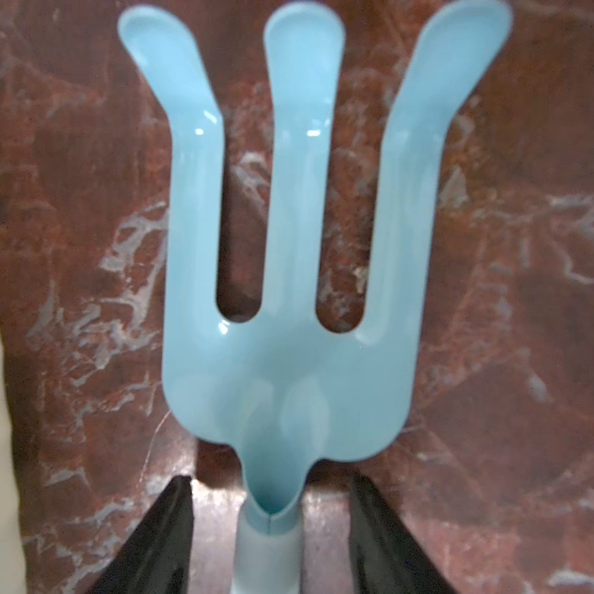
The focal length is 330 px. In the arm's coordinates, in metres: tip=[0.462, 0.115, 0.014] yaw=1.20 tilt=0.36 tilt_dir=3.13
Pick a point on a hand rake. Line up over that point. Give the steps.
Hand rake: pixel (287, 257)
Spot straight below the gripper: (269, 489)
Error right in the picture ≈ 0.005 m
Error up in the picture ≈ 0.062 m
Picture right, in the arm's axes = (cos(yaw), sin(yaw)) = (cos(1.20), sin(1.20)) = (0.362, 0.932)
Picture up, in the arm's axes = (-sin(yaw), cos(yaw)) = (-0.932, 0.362)
Move = error right × picture right + error up × picture up = 0.005 × (0.362, 0.932) + 0.062 × (-0.932, 0.362) = (-0.056, 0.027) m
Target = tip + move = (0.462, 0.115) + (-0.056, 0.027) = (0.406, 0.142) m
Distance to move = √((-0.056)² + 0.027²) = 0.062 m
Lined up to begin with (within 0.02 m)? 0.062 ≥ 0.02, so no
